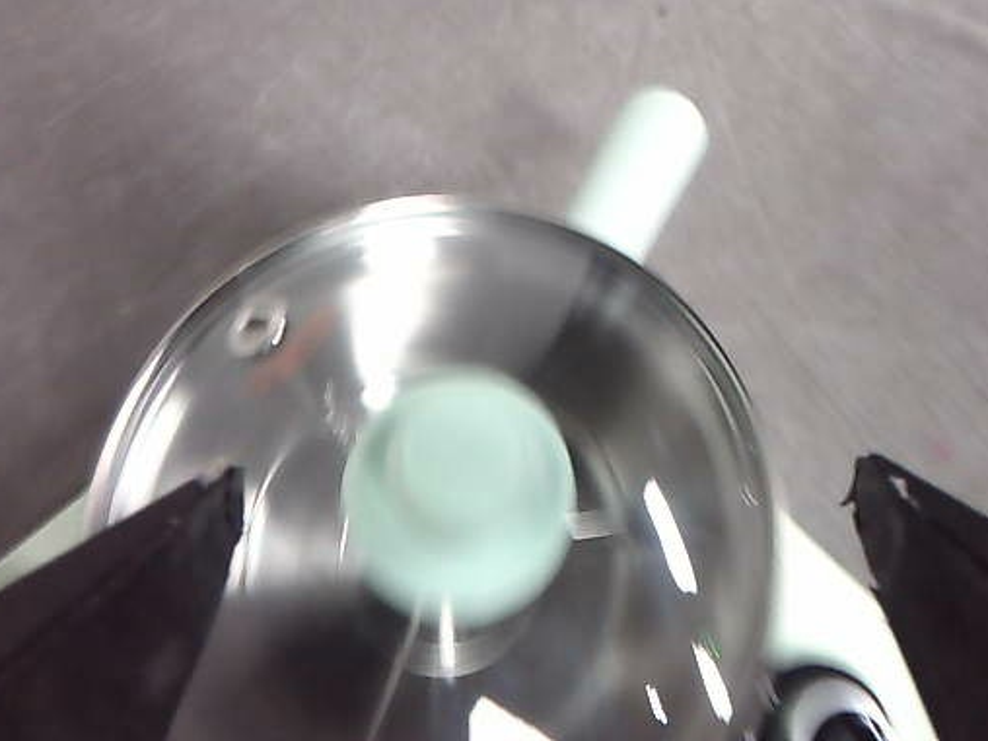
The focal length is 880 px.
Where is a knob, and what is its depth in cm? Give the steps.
Position in the image: (459, 493)
Edges: (380, 582), (549, 413)
Size in pixels = √((549 - 380)² + (582 - 413)²) = 239 px
Real size ≈ 4.8 cm
Depth = focal length · real size / size in pixels = 880 · 4.8 / 239 = 17.7 cm
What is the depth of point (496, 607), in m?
0.181
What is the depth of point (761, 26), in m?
0.483
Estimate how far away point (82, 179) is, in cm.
38.3
